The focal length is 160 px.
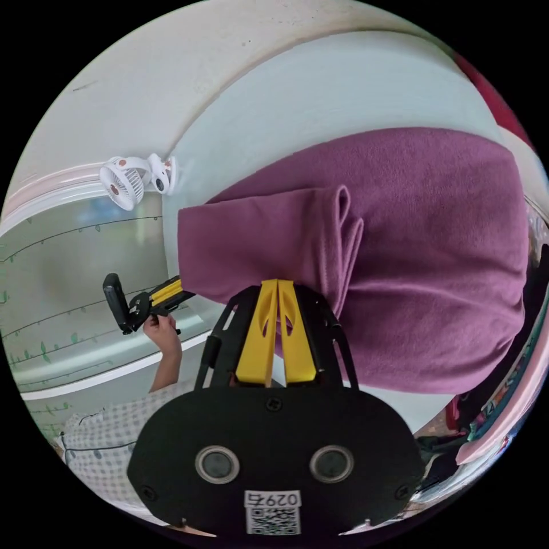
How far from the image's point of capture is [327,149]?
0.114 m

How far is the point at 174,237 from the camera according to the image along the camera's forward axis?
51.4cm

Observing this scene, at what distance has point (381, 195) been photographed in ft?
0.326

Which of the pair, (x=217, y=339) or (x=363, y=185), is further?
(x=363, y=185)

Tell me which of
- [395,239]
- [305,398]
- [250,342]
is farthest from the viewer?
[395,239]

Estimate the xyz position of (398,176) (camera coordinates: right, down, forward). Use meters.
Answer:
(0.097, -0.079, 0.086)

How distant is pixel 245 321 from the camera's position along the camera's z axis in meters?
0.084

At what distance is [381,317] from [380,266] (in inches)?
1.69

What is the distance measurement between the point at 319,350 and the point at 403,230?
109 mm

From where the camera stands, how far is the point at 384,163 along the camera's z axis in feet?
0.292

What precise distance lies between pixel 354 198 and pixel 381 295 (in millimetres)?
83

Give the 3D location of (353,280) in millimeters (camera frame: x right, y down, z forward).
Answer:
(67, 1, 124)

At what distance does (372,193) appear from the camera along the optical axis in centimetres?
10.3

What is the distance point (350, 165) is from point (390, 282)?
0.102 meters

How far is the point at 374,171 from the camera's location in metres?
0.097

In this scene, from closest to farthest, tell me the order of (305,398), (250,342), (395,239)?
(305,398), (250,342), (395,239)

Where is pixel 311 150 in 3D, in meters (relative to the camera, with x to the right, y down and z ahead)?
(0.038, -0.125, 0.124)

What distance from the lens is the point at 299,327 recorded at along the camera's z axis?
0.081 meters

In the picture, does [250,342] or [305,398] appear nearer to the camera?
[305,398]

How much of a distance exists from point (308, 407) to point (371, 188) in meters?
0.145

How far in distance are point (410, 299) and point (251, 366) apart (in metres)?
0.125

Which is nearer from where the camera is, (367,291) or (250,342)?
(250,342)

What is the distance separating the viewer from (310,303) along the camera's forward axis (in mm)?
95
